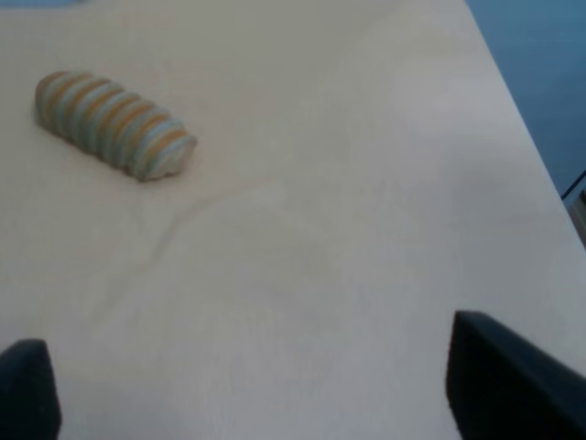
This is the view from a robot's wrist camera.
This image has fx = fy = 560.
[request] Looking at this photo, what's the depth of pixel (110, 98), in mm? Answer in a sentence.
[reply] From the lens, pixel (110, 98) is about 433 mm away.
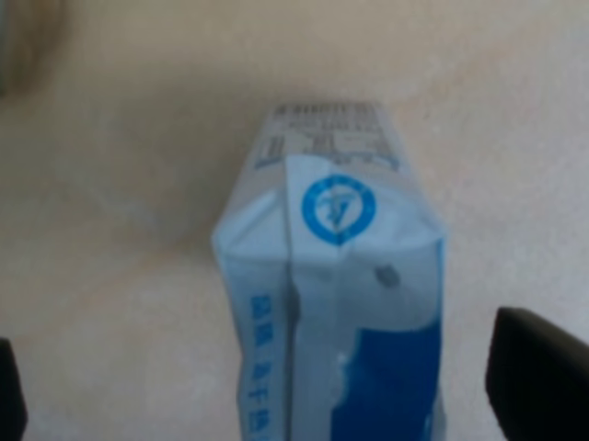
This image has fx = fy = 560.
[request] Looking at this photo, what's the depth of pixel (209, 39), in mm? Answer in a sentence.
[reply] From the lens, pixel (209, 39) is about 183 mm away.
